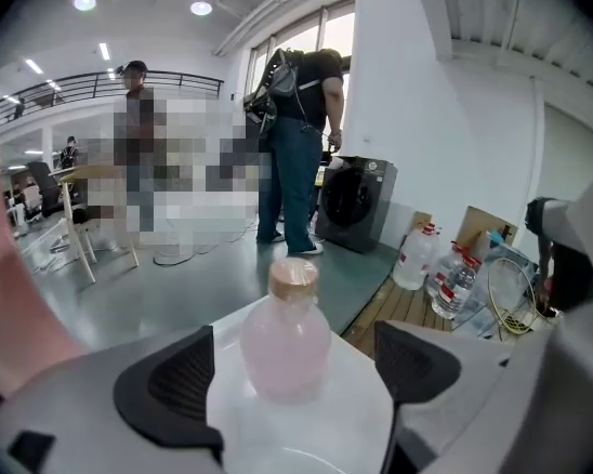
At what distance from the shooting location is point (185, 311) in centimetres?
69.7

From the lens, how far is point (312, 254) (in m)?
1.405

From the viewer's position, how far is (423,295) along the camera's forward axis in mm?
1151

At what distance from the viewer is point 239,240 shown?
1.474m

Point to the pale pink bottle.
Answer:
(286, 339)

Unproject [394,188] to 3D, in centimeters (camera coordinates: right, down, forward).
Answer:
(118.3, -59.9, 177.5)

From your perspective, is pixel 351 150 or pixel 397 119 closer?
pixel 397 119

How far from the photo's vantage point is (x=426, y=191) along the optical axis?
1526mm

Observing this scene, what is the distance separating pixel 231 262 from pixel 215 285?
0.843ft

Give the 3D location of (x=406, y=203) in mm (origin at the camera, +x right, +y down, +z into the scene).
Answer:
(1298, -408, 1708)

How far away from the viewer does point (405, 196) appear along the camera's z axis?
67.06 inches

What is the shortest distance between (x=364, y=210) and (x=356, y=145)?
3.902 feet

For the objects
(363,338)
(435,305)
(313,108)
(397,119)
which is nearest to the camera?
(363,338)

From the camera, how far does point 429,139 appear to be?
4.511 ft

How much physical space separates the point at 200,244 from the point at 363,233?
147.7 centimetres

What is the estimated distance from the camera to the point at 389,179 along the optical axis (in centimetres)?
133.8

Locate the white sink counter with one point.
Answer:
(302, 452)

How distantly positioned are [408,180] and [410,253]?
1.031 metres

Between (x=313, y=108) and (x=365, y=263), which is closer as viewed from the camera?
(x=313, y=108)
